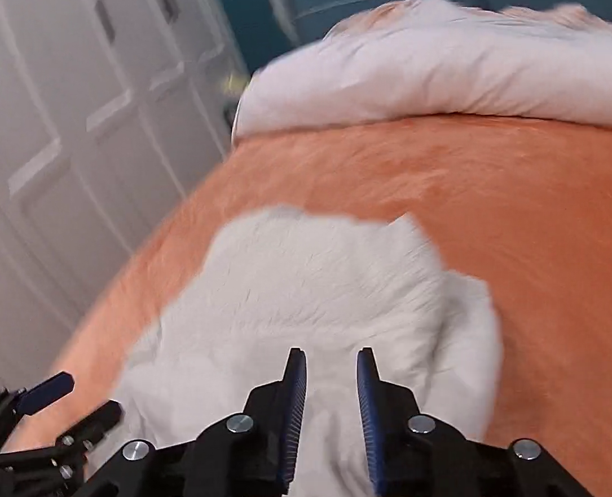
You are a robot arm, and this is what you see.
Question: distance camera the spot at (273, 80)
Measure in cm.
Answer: 88.0 centimetres

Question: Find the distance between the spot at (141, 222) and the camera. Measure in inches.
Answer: 54.0 inches

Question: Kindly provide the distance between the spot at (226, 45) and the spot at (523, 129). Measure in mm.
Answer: 1820 millimetres

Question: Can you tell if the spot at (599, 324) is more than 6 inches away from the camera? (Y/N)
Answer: Y

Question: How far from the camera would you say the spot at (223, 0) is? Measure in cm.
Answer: 163.8 centimetres

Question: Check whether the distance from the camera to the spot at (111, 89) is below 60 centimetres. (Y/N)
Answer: N

